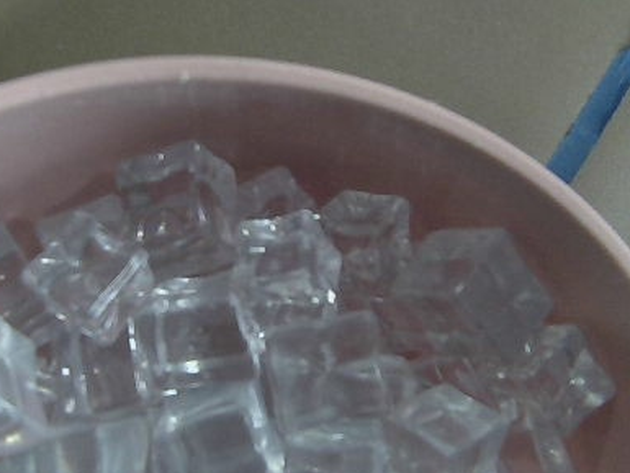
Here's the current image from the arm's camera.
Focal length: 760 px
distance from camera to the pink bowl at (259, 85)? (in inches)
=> 4.7 inches
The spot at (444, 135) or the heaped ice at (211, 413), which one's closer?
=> the spot at (444, 135)
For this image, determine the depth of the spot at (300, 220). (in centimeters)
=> 16.1 centimeters
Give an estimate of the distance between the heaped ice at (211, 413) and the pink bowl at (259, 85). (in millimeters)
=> 76 millimeters
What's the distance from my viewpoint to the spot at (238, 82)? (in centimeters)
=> 11.6 centimeters
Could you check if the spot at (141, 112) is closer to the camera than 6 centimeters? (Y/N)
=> N
